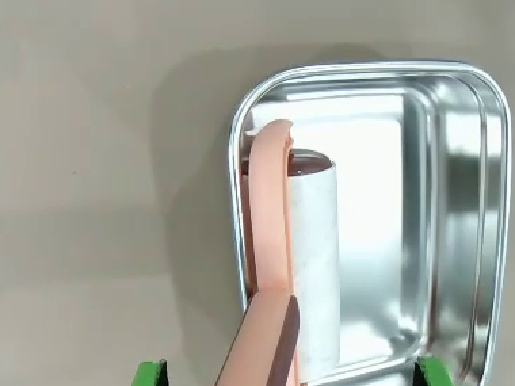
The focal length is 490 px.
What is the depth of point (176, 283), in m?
0.244
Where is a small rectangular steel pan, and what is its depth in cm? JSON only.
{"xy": [502, 180], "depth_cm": 21.1}
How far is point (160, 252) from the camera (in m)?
0.237
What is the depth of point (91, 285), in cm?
23.2
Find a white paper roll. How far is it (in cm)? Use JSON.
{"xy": [316, 255], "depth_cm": 20.4}
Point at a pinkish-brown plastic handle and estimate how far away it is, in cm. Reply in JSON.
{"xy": [262, 331], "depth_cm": 16.1}
